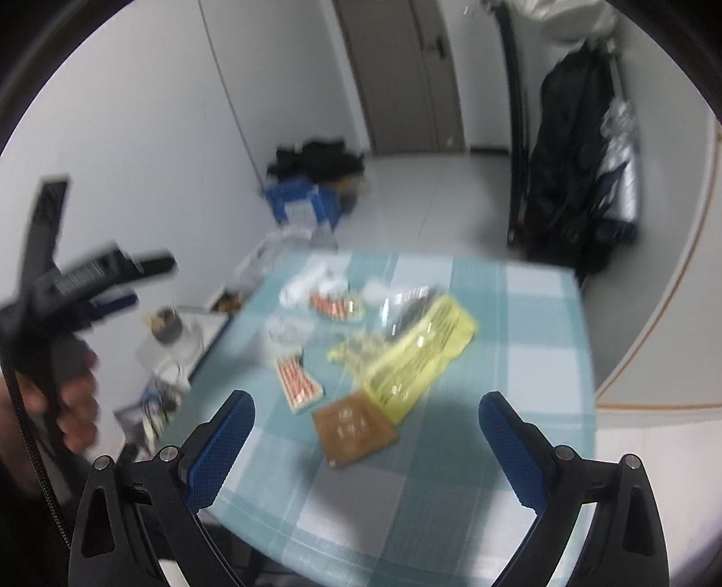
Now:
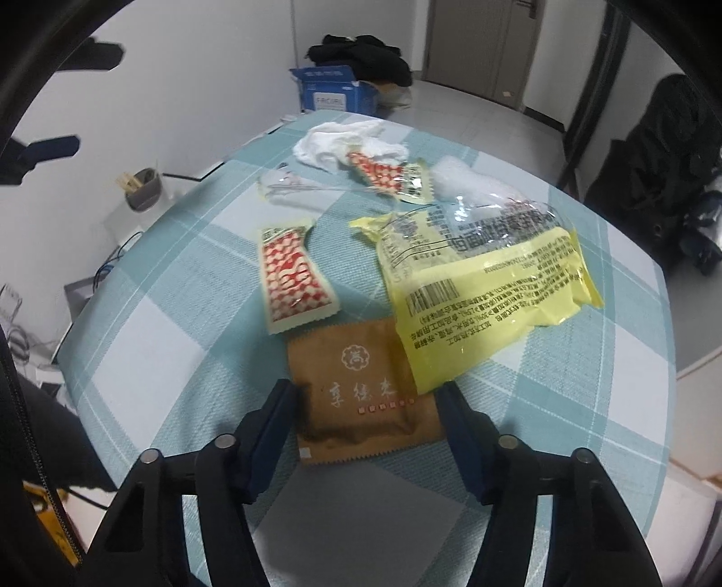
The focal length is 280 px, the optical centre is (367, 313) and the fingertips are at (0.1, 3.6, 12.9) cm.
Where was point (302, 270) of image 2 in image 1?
[302, 376]
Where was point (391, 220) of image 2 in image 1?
[346, 346]
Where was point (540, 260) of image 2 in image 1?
[434, 325]
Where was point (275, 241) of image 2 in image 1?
[284, 363]
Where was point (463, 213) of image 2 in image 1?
[382, 317]
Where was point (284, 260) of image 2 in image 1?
[291, 372]
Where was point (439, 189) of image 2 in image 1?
[367, 306]
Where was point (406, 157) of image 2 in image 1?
[345, 288]
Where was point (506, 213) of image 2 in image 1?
[407, 306]
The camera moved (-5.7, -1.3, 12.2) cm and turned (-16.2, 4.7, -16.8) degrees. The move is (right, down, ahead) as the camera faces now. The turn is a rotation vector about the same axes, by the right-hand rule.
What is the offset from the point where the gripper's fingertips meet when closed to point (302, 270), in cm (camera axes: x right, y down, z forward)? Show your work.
Same point in image 1: (302, 376)
Lens distortion: too large to triangulate
Depth: about 13.5 cm
Right of the camera: about -3.3 cm
Down from the camera: about -2.1 cm
From the fingertips = (right, down, depth) - fingertips = (-3.3, -2.1, 13.5) - (0.1, 3.6, 12.9) = (-3.4, -5.7, 0.6) cm
Between the fingers? no
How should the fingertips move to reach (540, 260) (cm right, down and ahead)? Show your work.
Same point in image 1: (434, 325)
Lens distortion: too large to triangulate
Depth: about 13.6 cm
Right of the camera: about 9.9 cm
Down from the camera: about -3.0 cm
From the fingertips = (right, down, depth) - fingertips = (9.9, -3.0, 13.6) - (0.1, 3.6, 12.9) = (9.8, -6.6, 0.7) cm
Between the fingers? no
